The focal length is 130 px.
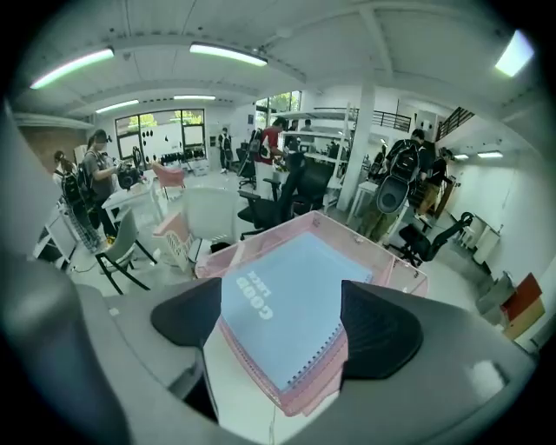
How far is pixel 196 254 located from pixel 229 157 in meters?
4.755

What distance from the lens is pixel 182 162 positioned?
378.4 centimetres

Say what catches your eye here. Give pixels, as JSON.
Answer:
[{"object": "pink desk organizer", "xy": [394, 271]}, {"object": "pale blue spiral notebook", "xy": [287, 303]}]

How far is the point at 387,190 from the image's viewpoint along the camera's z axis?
125.5cm

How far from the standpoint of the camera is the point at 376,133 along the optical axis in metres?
5.362

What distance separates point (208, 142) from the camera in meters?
4.441

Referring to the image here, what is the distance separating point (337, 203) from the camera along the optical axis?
8.931 feet

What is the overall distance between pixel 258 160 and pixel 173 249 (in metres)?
1.771

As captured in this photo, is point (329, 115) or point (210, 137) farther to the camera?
point (210, 137)

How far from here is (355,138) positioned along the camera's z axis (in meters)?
2.036

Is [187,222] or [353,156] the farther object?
[353,156]

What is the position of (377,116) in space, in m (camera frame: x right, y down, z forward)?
(5.207, -5.323, 4.924)

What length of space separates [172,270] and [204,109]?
5.904 m

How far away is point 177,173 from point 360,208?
4.041 metres

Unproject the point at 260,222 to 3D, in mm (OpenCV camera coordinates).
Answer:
(-193, 54, 1354)

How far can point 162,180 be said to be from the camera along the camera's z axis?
230.3cm

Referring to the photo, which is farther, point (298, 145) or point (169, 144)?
point (169, 144)

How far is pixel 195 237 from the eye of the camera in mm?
922
